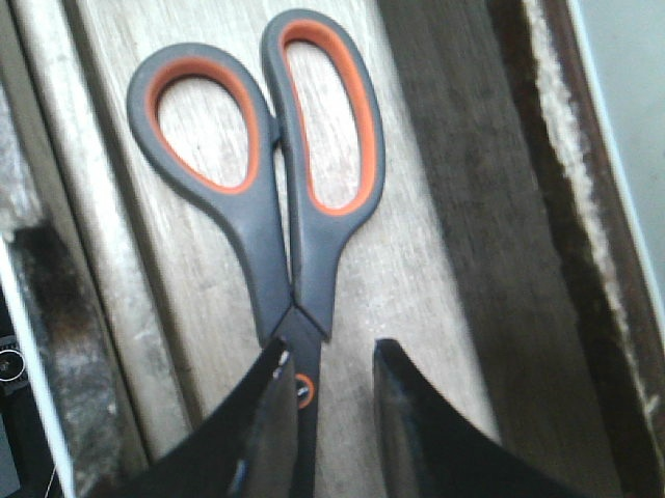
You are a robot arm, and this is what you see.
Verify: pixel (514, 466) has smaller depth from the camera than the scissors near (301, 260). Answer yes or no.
Yes.

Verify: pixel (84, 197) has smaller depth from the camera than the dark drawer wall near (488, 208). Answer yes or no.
Yes.

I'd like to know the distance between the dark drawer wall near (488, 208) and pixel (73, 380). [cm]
They're about 11.0 cm apart.

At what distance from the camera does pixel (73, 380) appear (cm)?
That's 9.8 cm.

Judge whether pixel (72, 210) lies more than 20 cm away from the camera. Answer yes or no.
No.

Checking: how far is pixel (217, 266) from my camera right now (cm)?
I'd say 16.0 cm.

